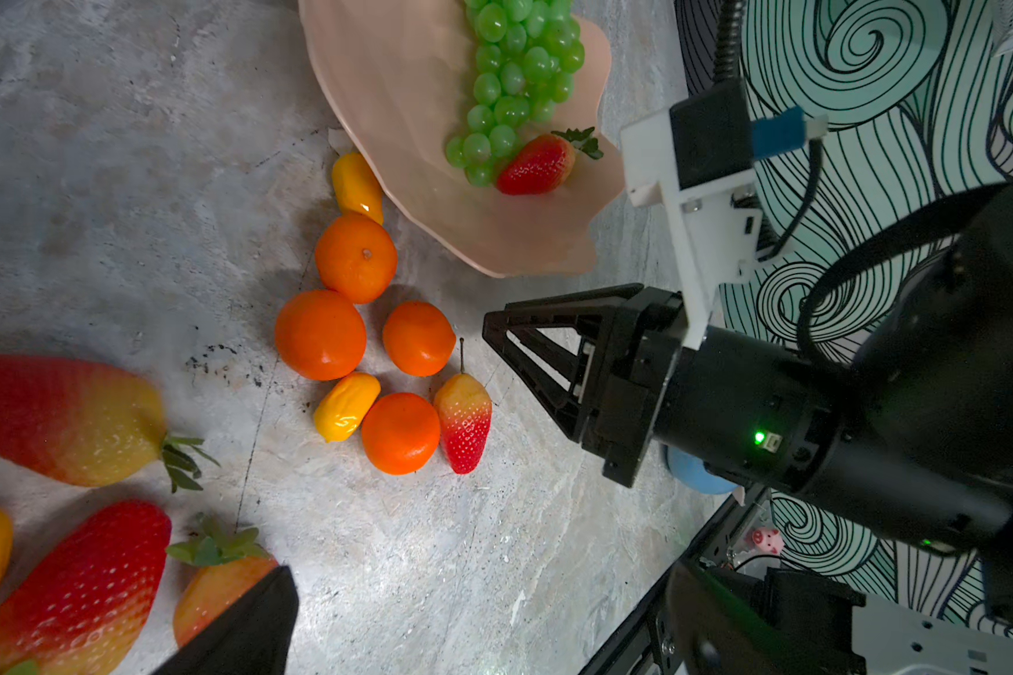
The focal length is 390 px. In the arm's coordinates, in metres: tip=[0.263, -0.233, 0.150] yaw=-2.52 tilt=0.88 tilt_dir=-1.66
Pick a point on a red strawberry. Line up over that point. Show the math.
Red strawberry: at (69, 621)
Spot straight below the gripper: (310, 498)
Gap right in the picture ≈ -0.081 m
Gap up in the picture ≈ -0.024 m
Picture right, in the arm's axes = (cos(yaw), sin(yaw)) = (cos(-2.52), sin(-2.52)) = (-0.813, -0.582)
Picture up, in the arm's axes = (-sin(yaw), cos(yaw)) = (0.582, -0.813)
Move = gap right × picture right + gap up × picture up = -0.081 × (-0.813, -0.582) + (-0.024) × (0.582, -0.813) = (0.052, 0.067) m
Target = tip + move = (0.263, -0.233) + (0.052, 0.067) = (0.315, -0.166) m
Distance to move = √(0.052² + 0.067²) = 0.085 m
Already lined up (within 0.02 m)? 0.085 ≥ 0.02, so no
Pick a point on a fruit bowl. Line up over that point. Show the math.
Fruit bowl: at (390, 54)
Spot straight below the gripper: (310, 498)
Gap right in the picture ≈ 0.028 m
Gap up in the picture ≈ 0.253 m
Picture right, in the arm's axes = (cos(yaw), sin(yaw)) = (cos(-2.52), sin(-2.52)) = (-0.813, -0.582)
Picture up, in the arm's axes = (-sin(yaw), cos(yaw)) = (0.582, -0.813)
Move = gap right × picture right + gap up × picture up = 0.028 × (-0.813, -0.582) + 0.253 × (0.582, -0.813) = (0.124, -0.222) m
Target = tip + move = (0.263, -0.233) + (0.124, -0.222) = (0.387, -0.455) m
Distance to move = √(0.124² + (-0.222)²) = 0.254 m
Already lined up (within 0.02 m)? 0.254 ≥ 0.02, so no
